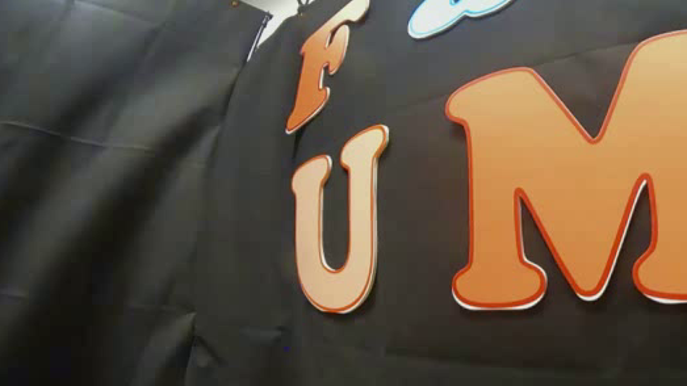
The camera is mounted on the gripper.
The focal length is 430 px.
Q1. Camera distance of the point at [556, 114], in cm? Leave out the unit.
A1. 39.7

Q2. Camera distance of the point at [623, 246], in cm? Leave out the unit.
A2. 31.4

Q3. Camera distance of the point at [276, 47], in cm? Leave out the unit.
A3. 103.2

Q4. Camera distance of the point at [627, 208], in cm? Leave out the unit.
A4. 31.4

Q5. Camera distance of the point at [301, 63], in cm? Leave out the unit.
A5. 97.7

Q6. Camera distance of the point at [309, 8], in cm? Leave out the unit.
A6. 102.9

